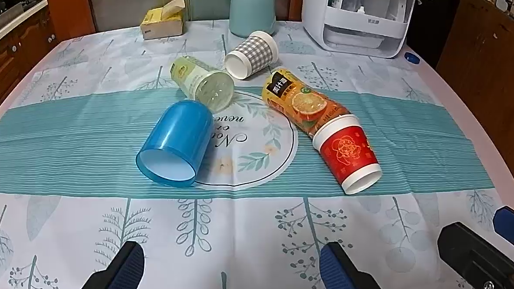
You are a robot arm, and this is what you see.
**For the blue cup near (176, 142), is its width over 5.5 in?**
nope

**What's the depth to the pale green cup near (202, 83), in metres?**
0.355

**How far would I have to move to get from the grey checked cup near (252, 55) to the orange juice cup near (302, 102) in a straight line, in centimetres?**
15.2

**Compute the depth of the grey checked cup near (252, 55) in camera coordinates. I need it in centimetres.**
42.5

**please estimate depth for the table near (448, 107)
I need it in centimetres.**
44.7

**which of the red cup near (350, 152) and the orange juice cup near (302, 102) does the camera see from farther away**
orange juice cup

